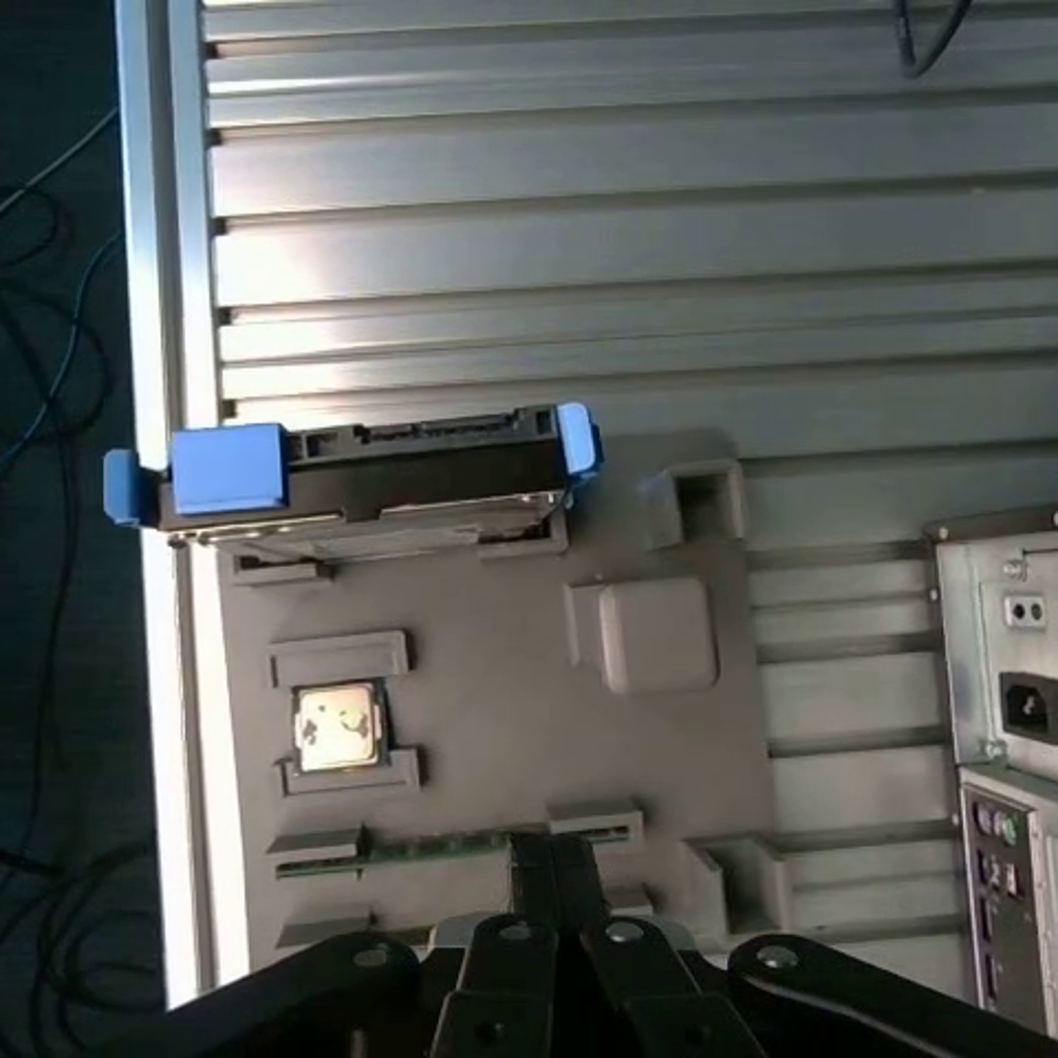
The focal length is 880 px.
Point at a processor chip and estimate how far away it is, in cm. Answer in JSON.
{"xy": [338, 717], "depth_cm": 34.4}
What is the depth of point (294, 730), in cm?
34.4
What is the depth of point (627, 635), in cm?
22.1
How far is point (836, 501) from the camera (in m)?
0.369
